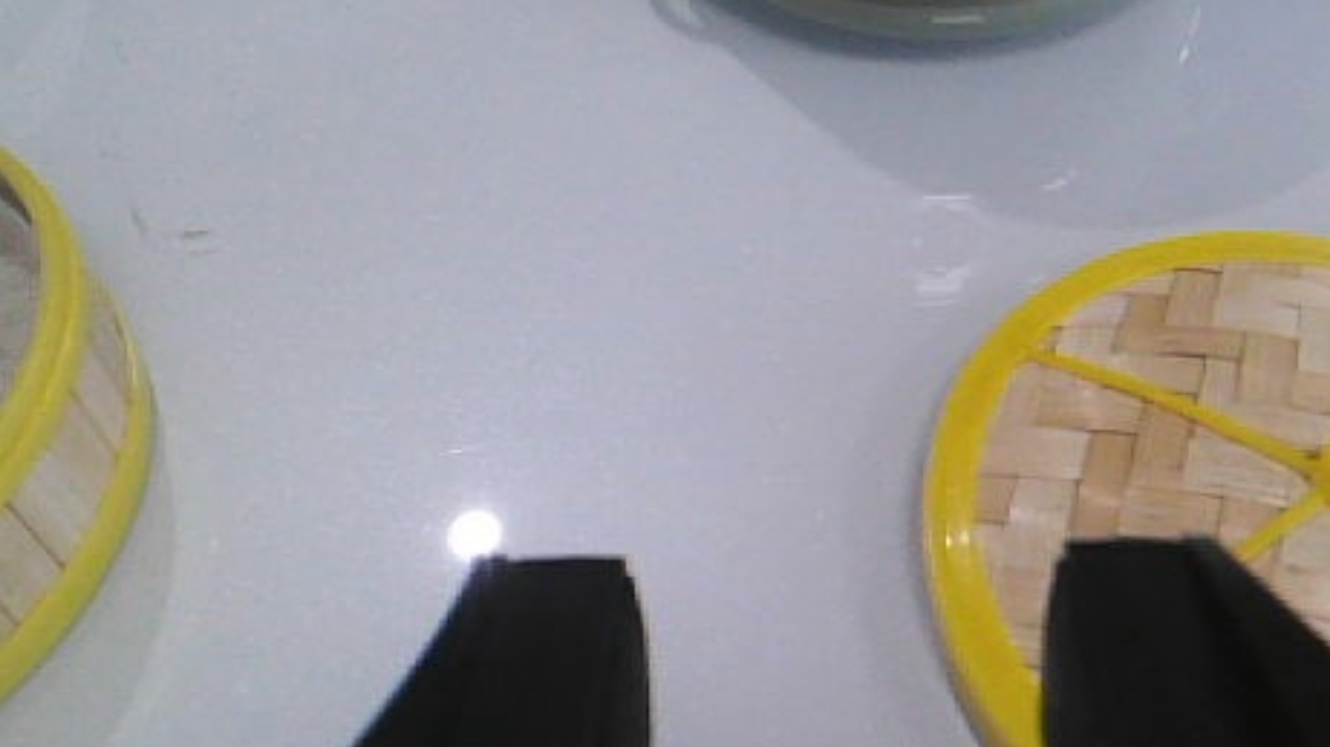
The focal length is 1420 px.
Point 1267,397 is 3.6 centimeters above the work surface.
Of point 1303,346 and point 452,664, point 1303,346 is lower.
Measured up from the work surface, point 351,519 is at 0.0 centimeters.
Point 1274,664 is 28.5 centimeters above the work surface.
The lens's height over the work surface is 37.1 centimeters.
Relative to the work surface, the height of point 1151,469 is 3.4 centimeters.
